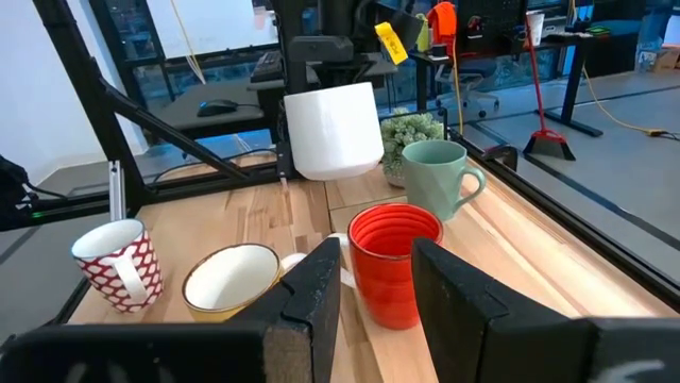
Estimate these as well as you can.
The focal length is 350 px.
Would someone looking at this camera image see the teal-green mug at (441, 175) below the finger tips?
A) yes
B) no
B)
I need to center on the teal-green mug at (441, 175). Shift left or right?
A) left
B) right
B)
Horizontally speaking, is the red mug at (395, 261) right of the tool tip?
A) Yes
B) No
A)
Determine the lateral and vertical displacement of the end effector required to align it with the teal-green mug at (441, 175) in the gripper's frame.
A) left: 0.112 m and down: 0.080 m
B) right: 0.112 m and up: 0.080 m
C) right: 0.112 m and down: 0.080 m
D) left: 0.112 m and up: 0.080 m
C)
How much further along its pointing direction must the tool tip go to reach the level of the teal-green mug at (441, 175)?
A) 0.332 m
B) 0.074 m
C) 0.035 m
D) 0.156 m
A)
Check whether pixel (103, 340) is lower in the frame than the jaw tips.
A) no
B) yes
B)
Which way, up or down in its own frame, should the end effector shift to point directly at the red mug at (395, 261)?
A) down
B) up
A)
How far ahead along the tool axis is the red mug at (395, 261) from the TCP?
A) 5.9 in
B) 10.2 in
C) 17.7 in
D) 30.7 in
A)
